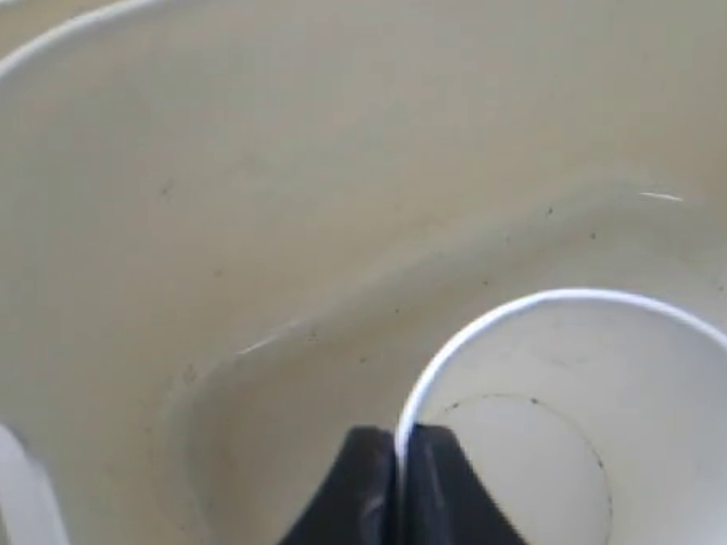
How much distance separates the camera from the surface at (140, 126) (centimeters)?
16.8 centimeters
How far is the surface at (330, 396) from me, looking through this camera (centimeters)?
25.8 centimeters
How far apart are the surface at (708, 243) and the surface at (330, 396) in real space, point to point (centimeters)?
14.7 centimeters
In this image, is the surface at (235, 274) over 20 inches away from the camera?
no
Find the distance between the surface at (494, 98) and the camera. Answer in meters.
0.226 meters
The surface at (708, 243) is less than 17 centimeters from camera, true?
no
